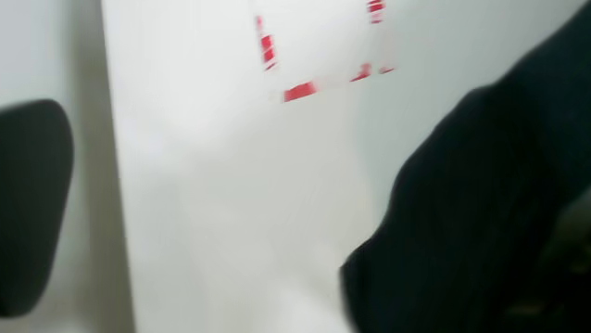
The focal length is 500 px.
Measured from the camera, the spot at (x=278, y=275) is 32.3 cm away.
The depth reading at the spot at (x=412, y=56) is 28.9 cm.
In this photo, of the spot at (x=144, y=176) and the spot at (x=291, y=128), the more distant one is the spot at (x=144, y=176).
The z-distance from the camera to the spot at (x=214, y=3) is 37.5 cm.
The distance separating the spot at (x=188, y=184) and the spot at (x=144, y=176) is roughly 4.8 cm.
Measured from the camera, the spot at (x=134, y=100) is 41.1 cm away.
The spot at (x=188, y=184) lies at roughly 37.1 cm from the camera.
